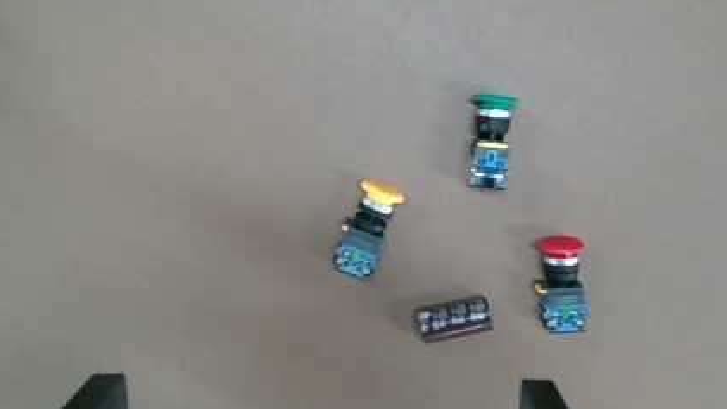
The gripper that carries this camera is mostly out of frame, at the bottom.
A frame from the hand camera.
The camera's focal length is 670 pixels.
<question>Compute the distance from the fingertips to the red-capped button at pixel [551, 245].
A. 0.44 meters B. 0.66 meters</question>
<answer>A. 0.44 meters</answer>
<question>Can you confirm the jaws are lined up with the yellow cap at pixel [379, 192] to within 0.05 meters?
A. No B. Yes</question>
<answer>B. Yes</answer>
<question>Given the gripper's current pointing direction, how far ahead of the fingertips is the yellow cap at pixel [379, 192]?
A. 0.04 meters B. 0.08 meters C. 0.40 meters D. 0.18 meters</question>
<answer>C. 0.40 meters</answer>
